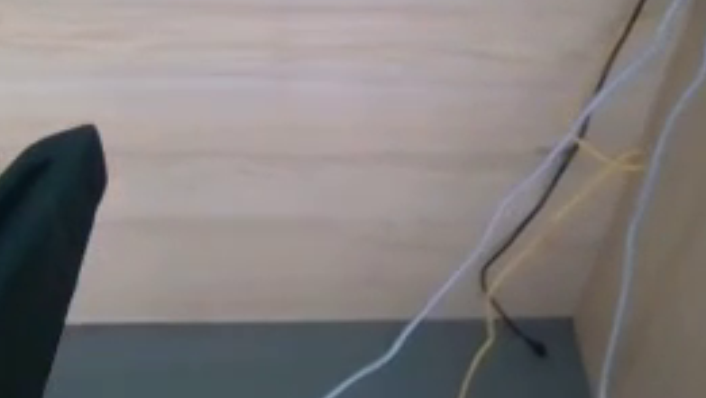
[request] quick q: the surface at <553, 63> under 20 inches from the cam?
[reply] No.
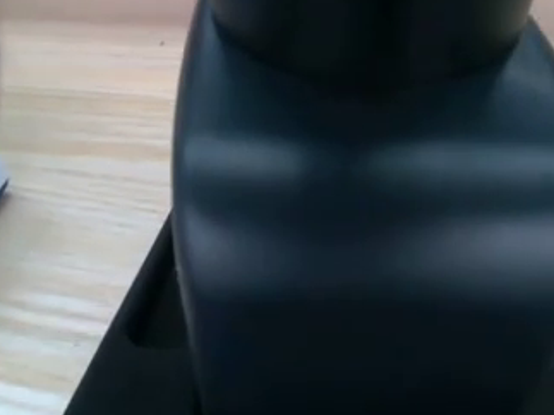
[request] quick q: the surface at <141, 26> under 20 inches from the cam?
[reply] Yes.
